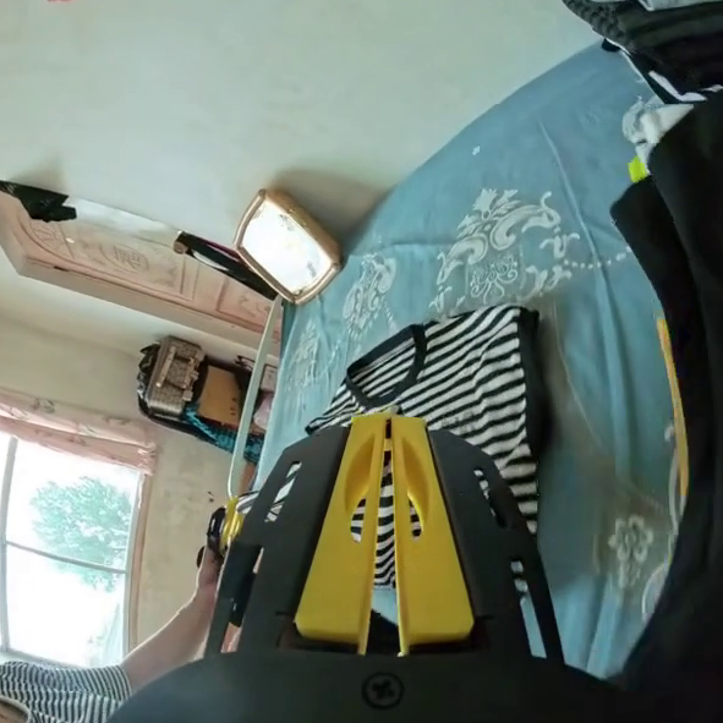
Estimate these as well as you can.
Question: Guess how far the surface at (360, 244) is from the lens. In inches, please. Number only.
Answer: 41.5

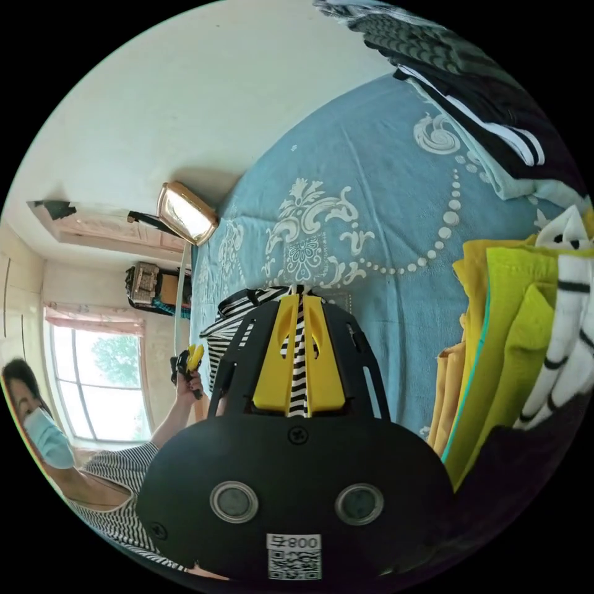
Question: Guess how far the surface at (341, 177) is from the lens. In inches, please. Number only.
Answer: 10.9

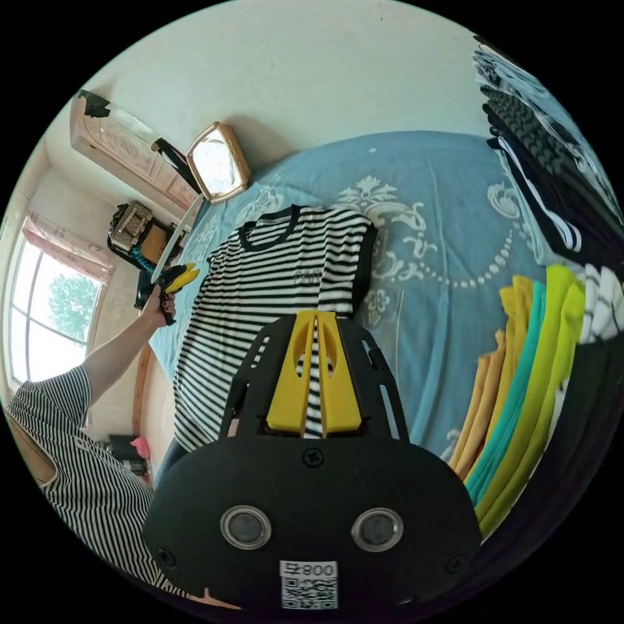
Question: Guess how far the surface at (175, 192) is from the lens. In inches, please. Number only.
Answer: 47.8

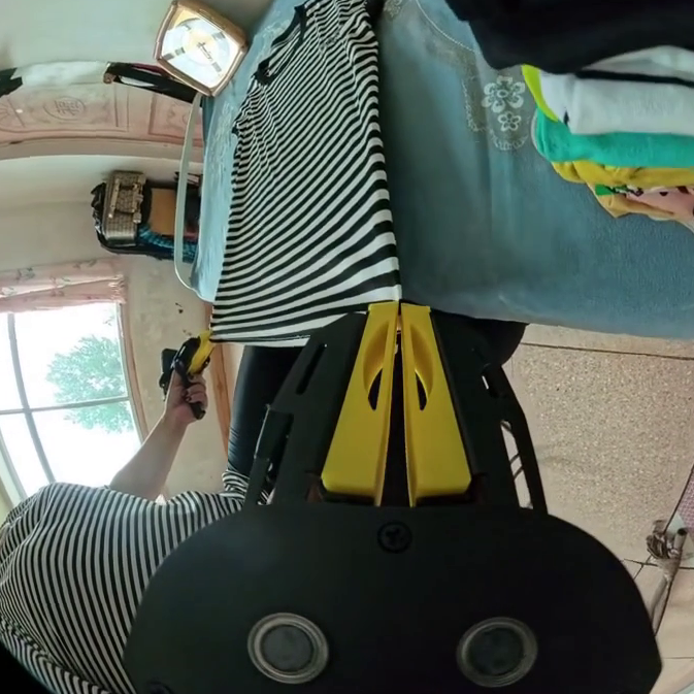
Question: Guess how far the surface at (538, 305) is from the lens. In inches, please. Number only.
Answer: 7.6

